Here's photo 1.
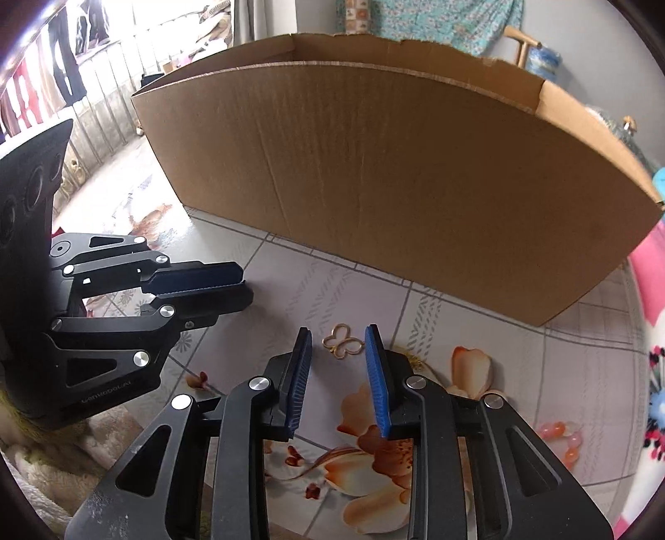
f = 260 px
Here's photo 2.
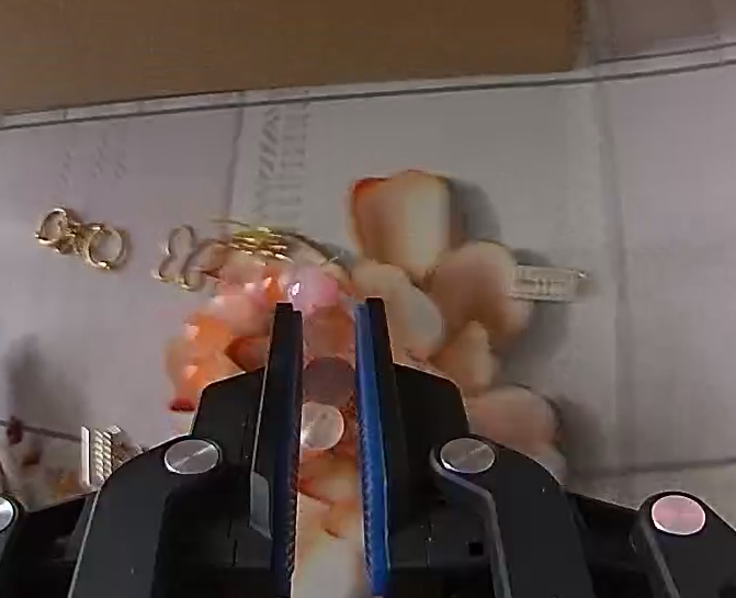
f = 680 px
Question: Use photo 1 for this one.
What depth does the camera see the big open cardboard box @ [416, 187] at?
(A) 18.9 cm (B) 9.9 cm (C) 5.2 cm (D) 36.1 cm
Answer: B

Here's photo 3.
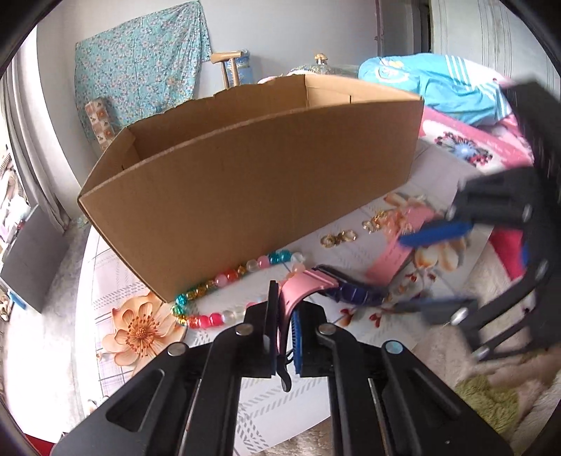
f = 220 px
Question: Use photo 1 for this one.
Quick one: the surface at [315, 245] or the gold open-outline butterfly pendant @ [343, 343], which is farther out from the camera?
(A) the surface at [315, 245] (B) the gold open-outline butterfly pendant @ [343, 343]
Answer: A

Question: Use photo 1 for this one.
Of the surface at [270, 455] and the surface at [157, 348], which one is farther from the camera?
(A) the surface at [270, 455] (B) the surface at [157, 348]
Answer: A

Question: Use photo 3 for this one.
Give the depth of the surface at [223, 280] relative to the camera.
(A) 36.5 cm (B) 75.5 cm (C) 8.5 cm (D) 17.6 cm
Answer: D

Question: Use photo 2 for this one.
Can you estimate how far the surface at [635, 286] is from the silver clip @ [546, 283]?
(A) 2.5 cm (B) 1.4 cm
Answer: A

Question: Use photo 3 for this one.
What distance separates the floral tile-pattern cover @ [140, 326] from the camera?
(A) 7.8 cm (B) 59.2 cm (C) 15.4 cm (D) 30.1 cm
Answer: C

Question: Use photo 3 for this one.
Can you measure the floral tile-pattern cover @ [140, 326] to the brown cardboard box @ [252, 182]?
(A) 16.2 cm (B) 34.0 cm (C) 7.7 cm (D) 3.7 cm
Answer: A

